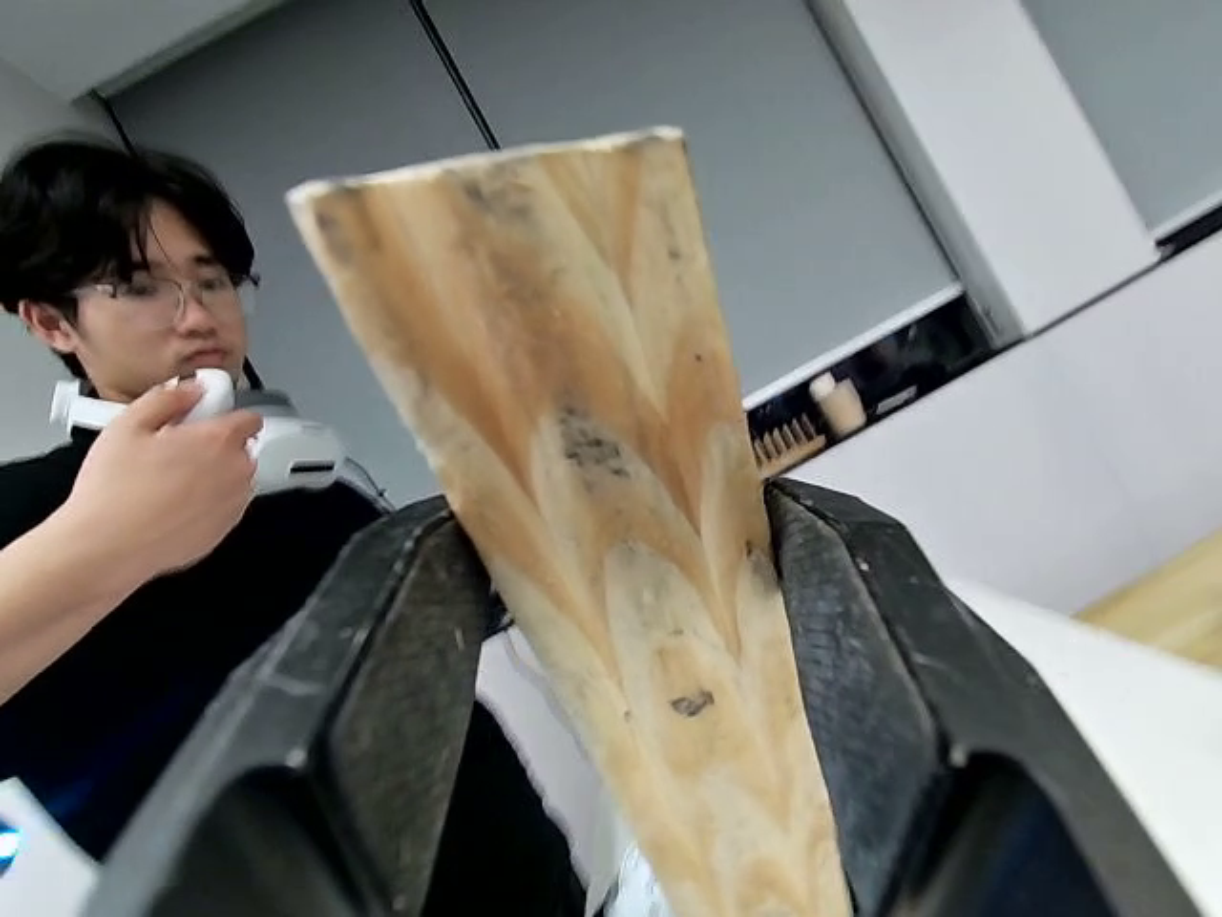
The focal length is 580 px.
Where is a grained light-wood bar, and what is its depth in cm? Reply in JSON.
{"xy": [571, 384], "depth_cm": 7.5}
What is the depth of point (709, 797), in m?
0.101
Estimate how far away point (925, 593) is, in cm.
6.3
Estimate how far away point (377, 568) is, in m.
0.069
